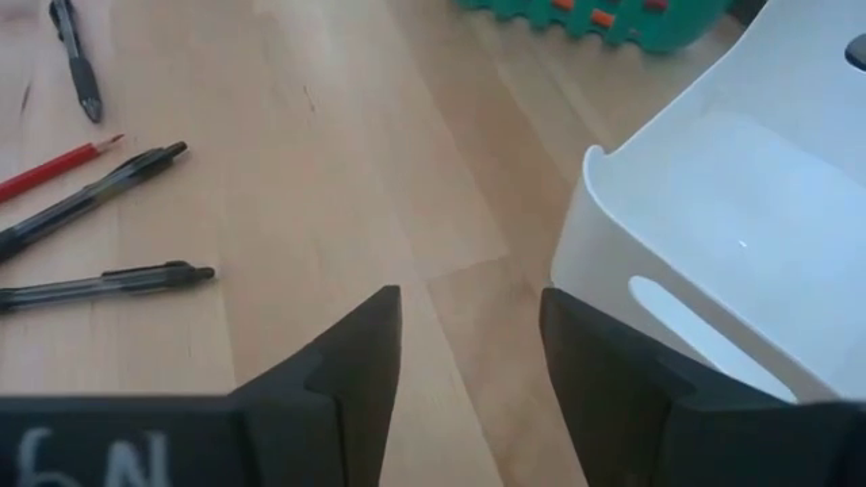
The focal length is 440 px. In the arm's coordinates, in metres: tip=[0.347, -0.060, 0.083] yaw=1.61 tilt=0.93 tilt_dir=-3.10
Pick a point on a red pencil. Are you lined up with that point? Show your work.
Red pencil: at (64, 163)
Where the gripper would land, going straight down: (457, 402)
Offset right in the image ≈ -0.214 m
Offset up in the image ≈ 0.121 m
Image right, in the arm's axes = (cos(yaw), sin(yaw)) = (cos(1.61), sin(1.61)) = (-0.039, 0.999)
Image up, in the arm's axes = (-sin(yaw), cos(yaw)) = (-0.999, -0.039)
Move = offset right × image right + offset up × image up = -0.214 × (-0.039, 0.999) + 0.121 × (-0.999, -0.039) = (-0.113, -0.219) m
New position = tip + move = (0.347, -0.060) + (-0.113, -0.219) = (0.234, -0.279) m
Distance to move = √((-0.113)² + (-0.219)²) = 0.246 m
Lined up (within 0.02 m)? 0.246 ≥ 0.02, so no
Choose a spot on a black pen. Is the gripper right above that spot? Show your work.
Black pen: at (95, 103)
Where the gripper would land, going straight down: (457, 402)
Offset right in the image ≈ -0.216 m
Offset up in the image ≈ 0.168 m
Image right, in the arm's axes = (cos(yaw), sin(yaw)) = (cos(1.61), sin(1.61)) = (-0.039, 0.999)
Image up, in the arm's axes = (-sin(yaw), cos(yaw)) = (-0.999, -0.039)
Move = offset right × image right + offset up × image up = -0.216 × (-0.039, 0.999) + 0.168 × (-0.999, -0.039) = (-0.159, -0.222) m
New position = tip + move = (0.347, -0.060) + (-0.159, -0.222) = (0.188, -0.282) m
Distance to move = √((-0.159)² + (-0.222)²) = 0.273 m
Lined up (within 0.02 m)? 0.273 ≥ 0.02, so no
